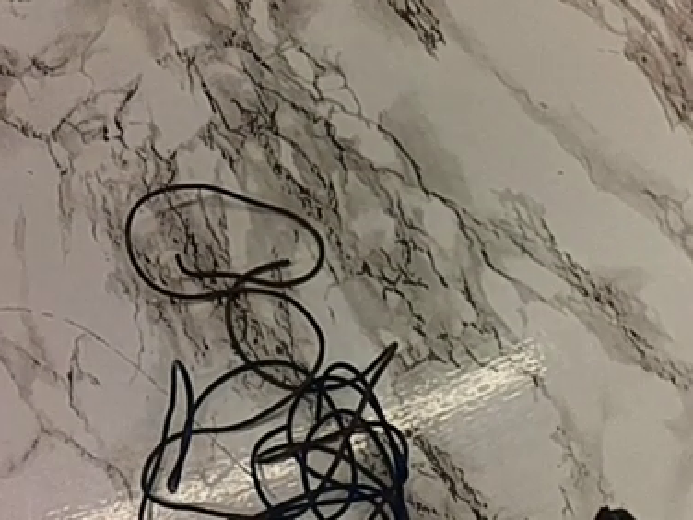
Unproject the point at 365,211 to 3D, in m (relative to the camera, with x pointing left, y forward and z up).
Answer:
(-0.008, 0.250, 0.019)

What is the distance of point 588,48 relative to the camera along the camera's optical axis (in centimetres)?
28.3

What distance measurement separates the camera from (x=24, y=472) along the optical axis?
211mm

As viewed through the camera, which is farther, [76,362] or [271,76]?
[271,76]

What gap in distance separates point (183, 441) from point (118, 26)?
0.188 metres

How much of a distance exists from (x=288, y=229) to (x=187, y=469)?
0.098 meters

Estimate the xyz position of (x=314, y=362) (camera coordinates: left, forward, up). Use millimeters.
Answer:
(12, 230, -37)

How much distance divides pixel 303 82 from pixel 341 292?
9.4 cm

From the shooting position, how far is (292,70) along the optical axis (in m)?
0.269

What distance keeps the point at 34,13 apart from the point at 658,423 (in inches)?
13.37

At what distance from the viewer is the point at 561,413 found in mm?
227

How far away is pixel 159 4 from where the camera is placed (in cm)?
27.8

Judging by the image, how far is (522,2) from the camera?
0.289 m

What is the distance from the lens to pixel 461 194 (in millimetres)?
254

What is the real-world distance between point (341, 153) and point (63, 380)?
142 mm

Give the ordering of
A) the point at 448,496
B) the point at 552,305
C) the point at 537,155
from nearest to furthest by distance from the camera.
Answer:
the point at 448,496 → the point at 552,305 → the point at 537,155

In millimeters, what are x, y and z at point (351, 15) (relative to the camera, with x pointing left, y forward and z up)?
(-1, 280, 113)

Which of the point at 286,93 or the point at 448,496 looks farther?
the point at 286,93

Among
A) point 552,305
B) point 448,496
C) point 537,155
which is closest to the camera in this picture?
point 448,496

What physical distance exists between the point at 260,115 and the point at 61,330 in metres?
0.119

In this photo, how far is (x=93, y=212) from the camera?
24.4cm

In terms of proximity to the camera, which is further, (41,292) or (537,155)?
(537,155)

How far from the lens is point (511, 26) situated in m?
0.284
